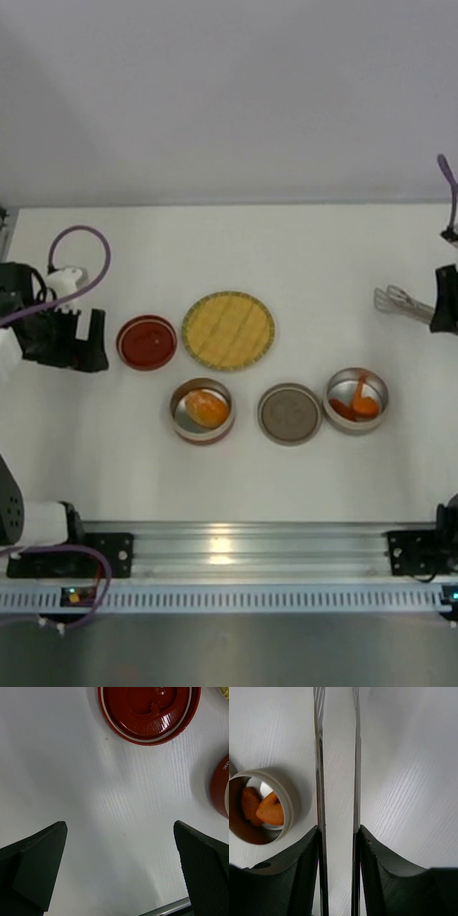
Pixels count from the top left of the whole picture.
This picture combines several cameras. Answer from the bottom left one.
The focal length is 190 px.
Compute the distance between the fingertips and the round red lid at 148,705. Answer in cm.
15.3 cm

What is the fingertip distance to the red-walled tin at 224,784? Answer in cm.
16.8 cm

